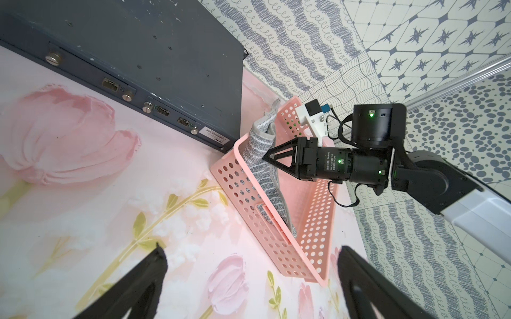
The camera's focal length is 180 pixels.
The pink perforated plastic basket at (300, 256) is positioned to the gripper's right.
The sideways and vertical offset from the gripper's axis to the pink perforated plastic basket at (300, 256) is 7 centimeters right and 16 centimeters down.
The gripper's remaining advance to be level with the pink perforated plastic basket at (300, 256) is 11 centimeters.
